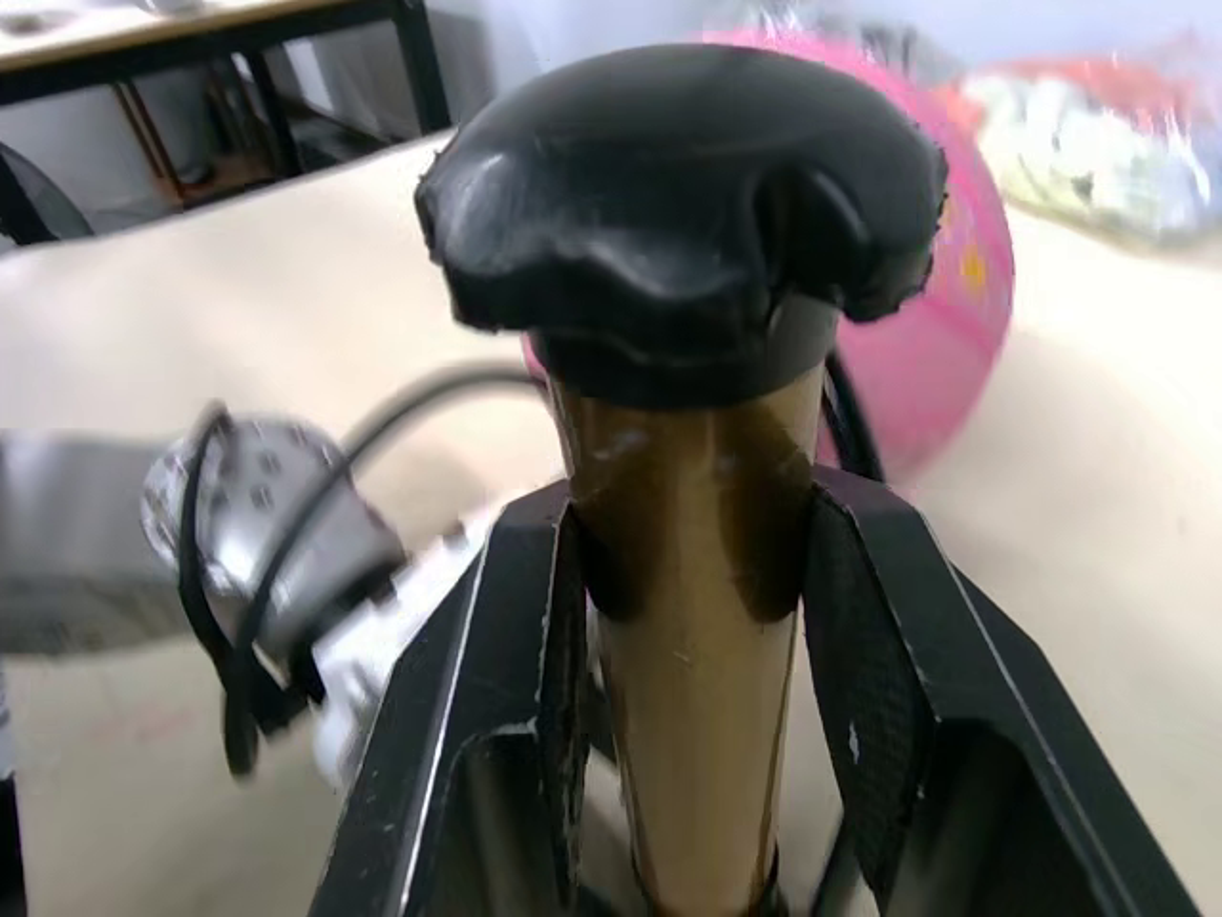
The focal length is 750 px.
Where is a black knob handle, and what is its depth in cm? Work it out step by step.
Position in the image: (652, 209)
Edges: (431, 257), (942, 189)
Size in the image = sqrt((942 - 431)^2 + (257 - 189)^2) = 516 px
Real size ≈ 4.5 cm
Depth = focal length * real size / size in the image = 750 * 4.5 / 516 = 6.5 cm
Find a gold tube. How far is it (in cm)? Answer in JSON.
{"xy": [690, 497], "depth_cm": 7.4}
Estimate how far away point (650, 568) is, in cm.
8.2
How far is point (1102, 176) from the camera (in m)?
0.436
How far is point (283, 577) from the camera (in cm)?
19.7
